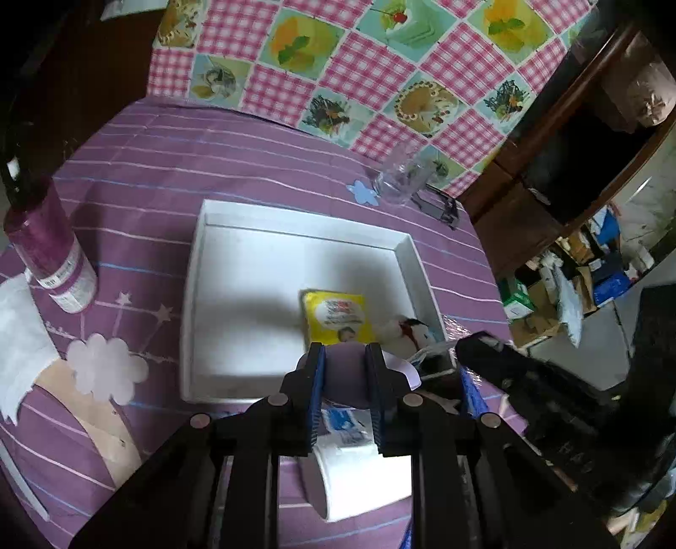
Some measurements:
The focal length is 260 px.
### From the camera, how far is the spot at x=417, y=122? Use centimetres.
41.3 centimetres

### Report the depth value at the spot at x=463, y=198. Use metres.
0.606 metres

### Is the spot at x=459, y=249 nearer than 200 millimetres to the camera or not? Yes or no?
no

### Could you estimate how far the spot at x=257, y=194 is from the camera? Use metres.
0.325 metres

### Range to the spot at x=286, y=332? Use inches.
9.6 inches

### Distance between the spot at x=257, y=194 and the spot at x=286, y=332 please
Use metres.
0.198 metres

